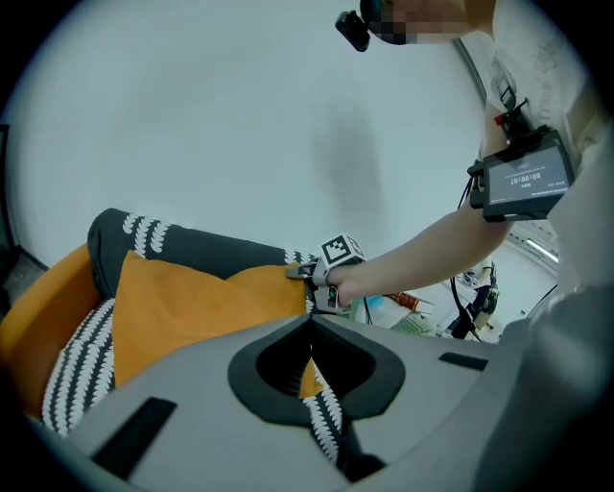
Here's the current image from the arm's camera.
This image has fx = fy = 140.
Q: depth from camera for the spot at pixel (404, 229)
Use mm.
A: Close to 768 mm.
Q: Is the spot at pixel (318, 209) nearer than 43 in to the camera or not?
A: Yes.
